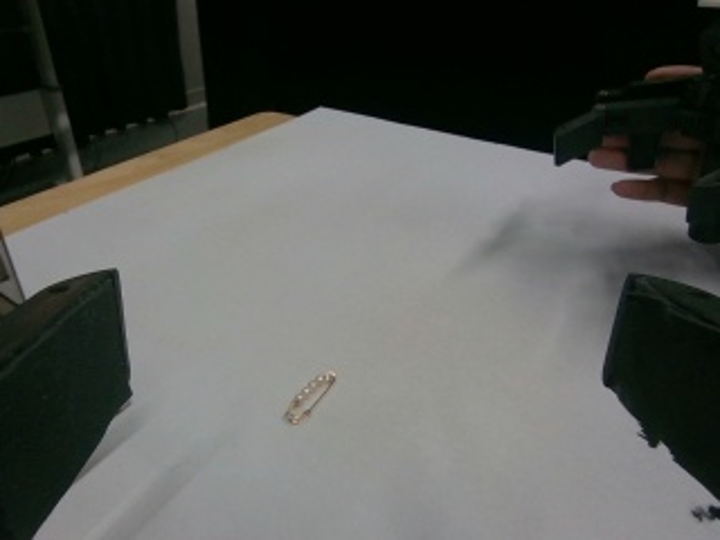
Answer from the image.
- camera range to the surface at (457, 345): 30 centimetres
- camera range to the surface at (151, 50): 211 centimetres
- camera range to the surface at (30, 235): 36 centimetres
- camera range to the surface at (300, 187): 47 centimetres
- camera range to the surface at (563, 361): 29 centimetres
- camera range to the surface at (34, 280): 32 centimetres
